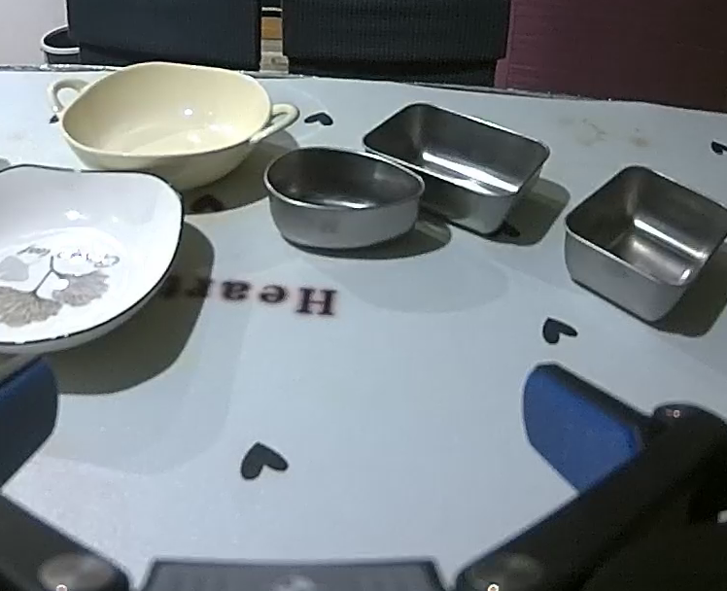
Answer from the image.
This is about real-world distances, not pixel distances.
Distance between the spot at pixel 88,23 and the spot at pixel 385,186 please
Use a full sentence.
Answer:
The straight-line distance between the spot at pixel 88,23 and the spot at pixel 385,186 is 87.3 cm.
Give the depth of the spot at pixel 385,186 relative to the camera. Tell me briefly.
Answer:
The depth of the spot at pixel 385,186 is 55.1 cm.
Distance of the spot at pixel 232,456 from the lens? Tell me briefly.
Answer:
The depth of the spot at pixel 232,456 is 38.7 cm.
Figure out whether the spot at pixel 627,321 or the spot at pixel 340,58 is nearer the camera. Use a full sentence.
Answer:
Of the spot at pixel 627,321 and the spot at pixel 340,58, the one nearer the lens is the spot at pixel 627,321.
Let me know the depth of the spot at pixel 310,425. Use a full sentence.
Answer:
The photo places the spot at pixel 310,425 at a depth of 41.0 cm.
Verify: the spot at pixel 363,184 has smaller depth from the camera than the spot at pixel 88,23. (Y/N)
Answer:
Y.
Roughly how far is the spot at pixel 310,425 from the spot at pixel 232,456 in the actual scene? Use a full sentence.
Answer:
distance from the spot at pixel 310,425 to the spot at pixel 232,456 is roughly 4.9 cm
